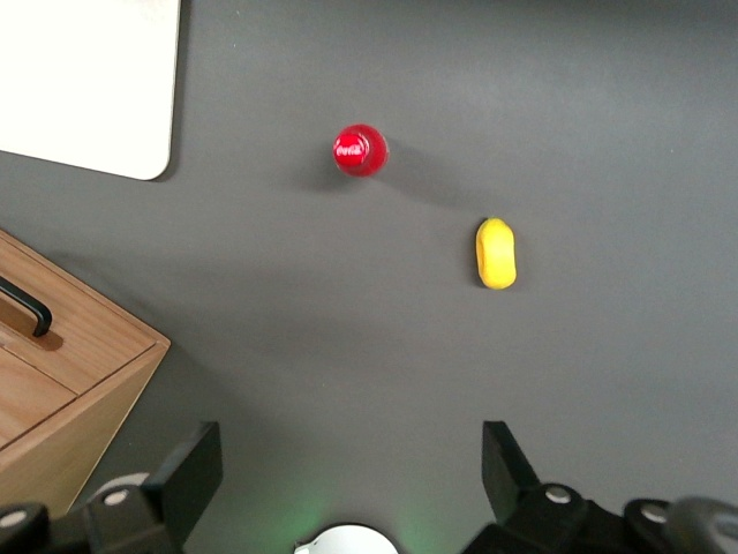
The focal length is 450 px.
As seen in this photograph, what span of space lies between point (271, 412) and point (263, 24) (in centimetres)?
49.7

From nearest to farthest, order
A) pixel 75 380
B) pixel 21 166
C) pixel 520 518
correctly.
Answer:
pixel 520 518
pixel 75 380
pixel 21 166

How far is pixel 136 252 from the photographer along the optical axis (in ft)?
1.906

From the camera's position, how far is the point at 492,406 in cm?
60.7

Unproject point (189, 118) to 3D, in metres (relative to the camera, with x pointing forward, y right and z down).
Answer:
(0.534, -0.223, -0.193)

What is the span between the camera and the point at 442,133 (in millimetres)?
521

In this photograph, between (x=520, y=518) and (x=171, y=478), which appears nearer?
(x=520, y=518)

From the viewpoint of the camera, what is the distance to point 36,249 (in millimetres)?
588

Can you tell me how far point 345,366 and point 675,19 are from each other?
21.94 inches

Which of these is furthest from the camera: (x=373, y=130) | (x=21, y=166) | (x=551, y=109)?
(x=21, y=166)

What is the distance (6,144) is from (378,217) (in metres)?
0.476

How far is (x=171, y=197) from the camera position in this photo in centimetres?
56.0

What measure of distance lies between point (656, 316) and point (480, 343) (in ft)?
0.738

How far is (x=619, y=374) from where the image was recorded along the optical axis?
0.585 m

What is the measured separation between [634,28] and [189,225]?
1.863 ft

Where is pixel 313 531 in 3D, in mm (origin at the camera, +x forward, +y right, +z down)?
(677, -94, 390)

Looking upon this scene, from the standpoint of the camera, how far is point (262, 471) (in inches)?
25.80

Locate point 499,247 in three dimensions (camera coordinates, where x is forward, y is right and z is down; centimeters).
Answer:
(50.7, 14.3, -3.4)

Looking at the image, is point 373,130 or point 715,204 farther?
point 715,204

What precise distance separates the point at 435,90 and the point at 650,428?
1.742 ft

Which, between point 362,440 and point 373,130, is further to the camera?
point 362,440

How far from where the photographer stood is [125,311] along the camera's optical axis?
0.597 meters

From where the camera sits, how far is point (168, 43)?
0.510 meters
